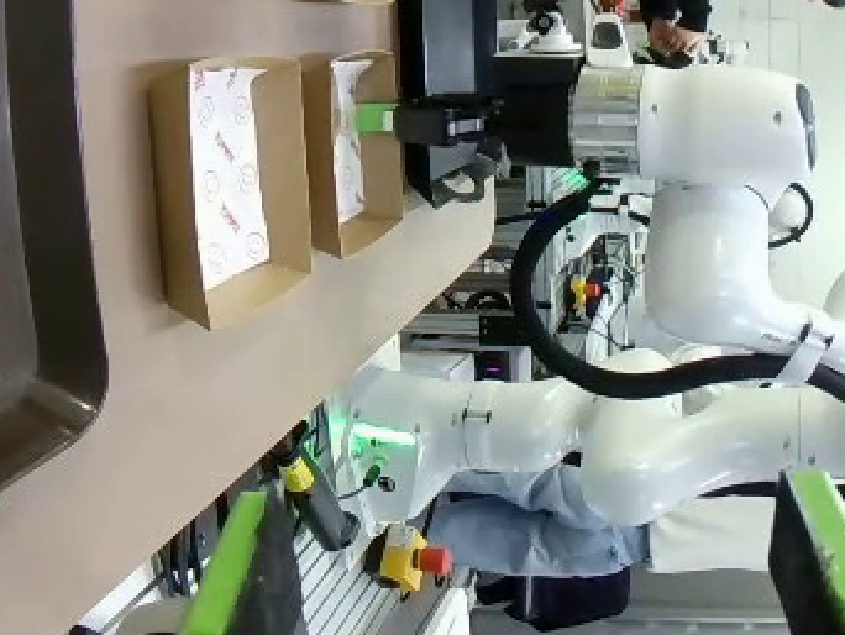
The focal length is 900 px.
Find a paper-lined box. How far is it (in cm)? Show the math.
Pixel: (357, 169)
Edges: (349, 56), (360, 250)
Apparent size = sqrt((360 - 349)^2 + (250 - 56)^2) = 194 px
Real size ≈ 15.5 cm
Distance from the camera = focal length * real size / apparent size = 900 * 15.5 / 194 = 71.9 cm
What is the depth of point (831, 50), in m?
4.408
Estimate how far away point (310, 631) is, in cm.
92.1
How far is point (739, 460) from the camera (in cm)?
92.4
